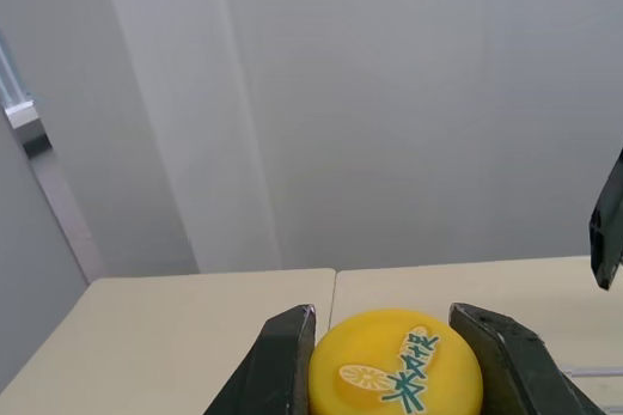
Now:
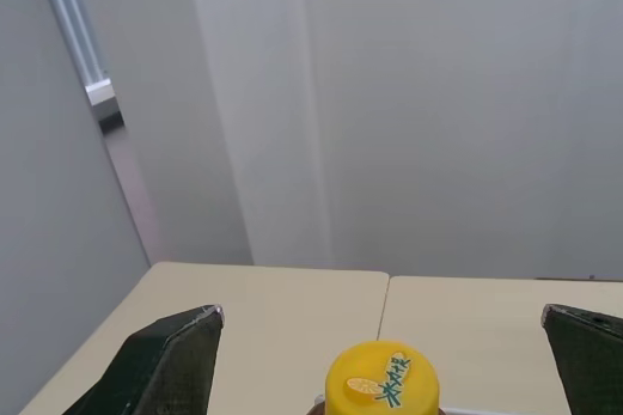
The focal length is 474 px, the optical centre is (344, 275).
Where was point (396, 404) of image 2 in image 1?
moved
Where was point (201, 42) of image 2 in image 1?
[122, 54]
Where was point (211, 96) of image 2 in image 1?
[138, 108]
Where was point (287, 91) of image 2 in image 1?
[217, 99]
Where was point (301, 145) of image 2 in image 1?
[237, 152]
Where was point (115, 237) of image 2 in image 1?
[51, 260]
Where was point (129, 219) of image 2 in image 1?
[64, 240]
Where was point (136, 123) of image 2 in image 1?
[62, 141]
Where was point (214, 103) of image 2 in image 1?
[142, 115]
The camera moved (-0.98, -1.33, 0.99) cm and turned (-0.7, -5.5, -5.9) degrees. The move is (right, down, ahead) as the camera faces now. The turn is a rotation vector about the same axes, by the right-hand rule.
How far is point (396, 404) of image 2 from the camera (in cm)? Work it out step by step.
In image 1: it moved, so can't triangulate
Depth by eye ≈ 10.9 cm
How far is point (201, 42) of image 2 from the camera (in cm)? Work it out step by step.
In image 1: (122, 54)
Lens distortion: small
Corrected for the turn = (122, 54) rotated by (0.7, 5.5, 5.9) degrees = (197, 36)
Disparity in y = 36 − 42 = -6 px, too small to triangulate
Depth by eye ≈ 66.4 cm
